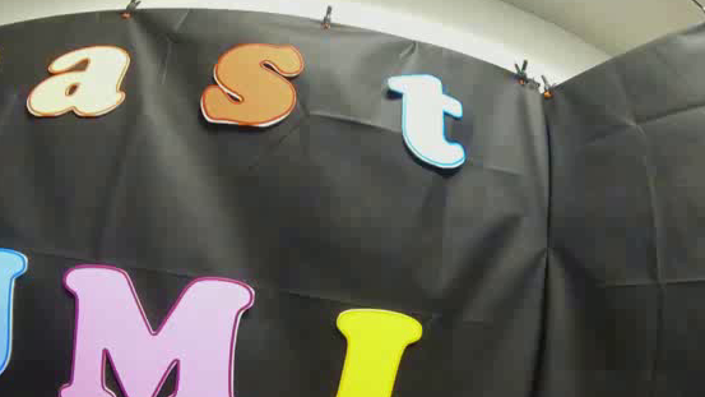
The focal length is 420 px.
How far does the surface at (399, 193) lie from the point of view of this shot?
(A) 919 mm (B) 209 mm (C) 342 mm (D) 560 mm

(A)

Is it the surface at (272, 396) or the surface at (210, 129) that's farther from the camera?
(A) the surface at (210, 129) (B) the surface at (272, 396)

(A)

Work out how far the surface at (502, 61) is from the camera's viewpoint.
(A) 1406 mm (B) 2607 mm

(A)

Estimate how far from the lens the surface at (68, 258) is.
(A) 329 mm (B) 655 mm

(B)

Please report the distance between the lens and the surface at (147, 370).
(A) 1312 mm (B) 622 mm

(B)

